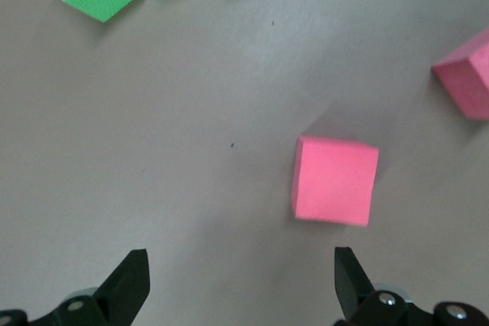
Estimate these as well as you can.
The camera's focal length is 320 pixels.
**Suppose the pink block located at x=336, y=169 was the goal and the gripper had been traveling to the left as the camera sees it. Has it stopped short or overshot?
[1] overshot
[2] stopped short**
1

**To centre the pink block located at x=336, y=169 in the next shot, should the wrist yaw right or left?
[1] right
[2] left**
1

